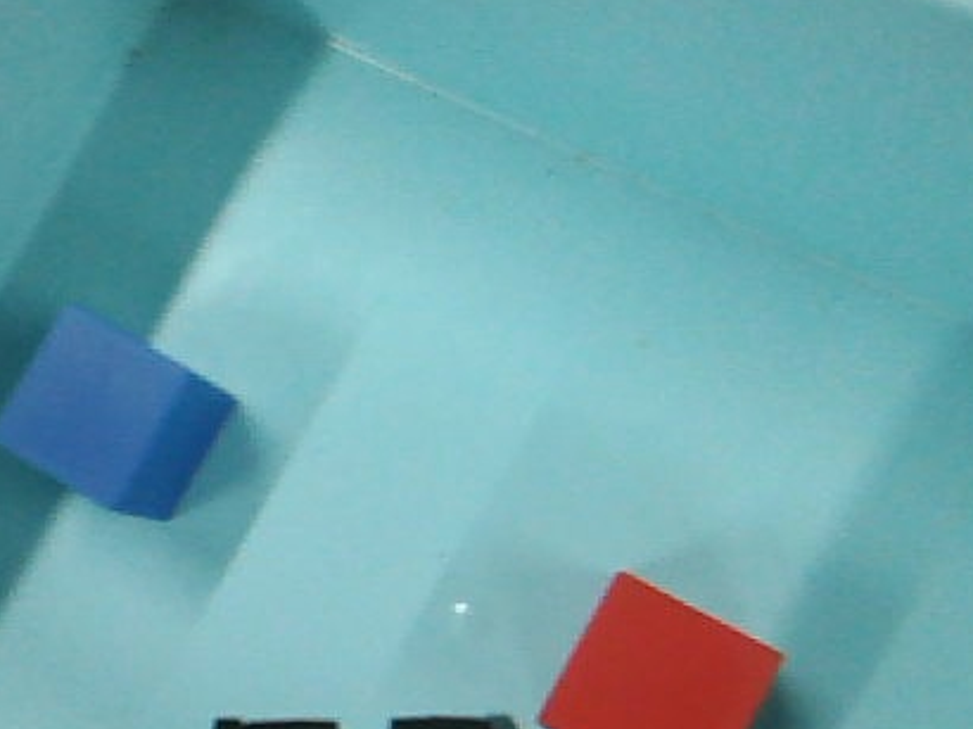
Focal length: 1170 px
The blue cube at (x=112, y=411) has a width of 48 mm.
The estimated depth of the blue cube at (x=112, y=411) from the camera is 272 mm.
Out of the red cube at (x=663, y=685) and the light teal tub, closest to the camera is the red cube.
